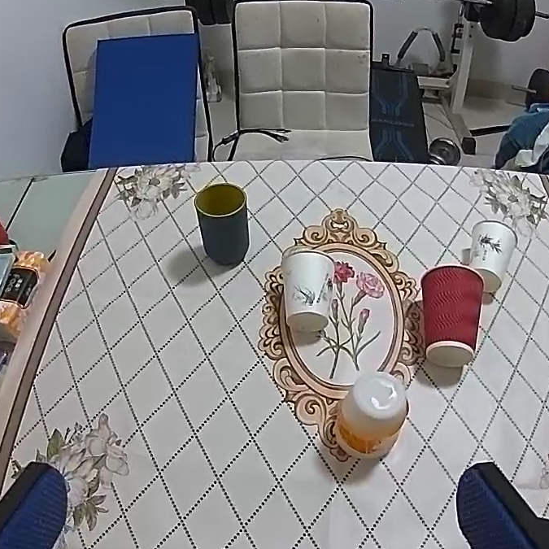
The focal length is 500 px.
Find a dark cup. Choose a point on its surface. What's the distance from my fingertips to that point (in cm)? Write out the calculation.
Where the fingertips would meet: pixel (257, 452), depth ≈ 13.1 cm
Dark cup: pixel (221, 204), depth ≈ 69.4 cm
Forward = object depth - fingertip depth = 69.4 - 13.1 = 56.3 cm
Right of the fingertips ≈ -5.2 cm
Down from the fingertips ≈ -20.2 cm
Distance = √(forward² + right² + down²) = √(56.3² + (-5.2)² + (-20.2)²) = 60.0 cm
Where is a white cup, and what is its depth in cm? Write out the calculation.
Location: (307, 271)
Edge pixels: (307, 248), (307, 333)
Apparent size = 333 - 248 = 85 px
Physical size ≈ 11.2 cm
Depth = focal length · physical size / apparent size = 500 · 11.2 / 85 = 65.9 cm
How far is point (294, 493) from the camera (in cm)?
53.2
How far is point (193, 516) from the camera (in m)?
0.52
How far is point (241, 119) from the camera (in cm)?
145.1
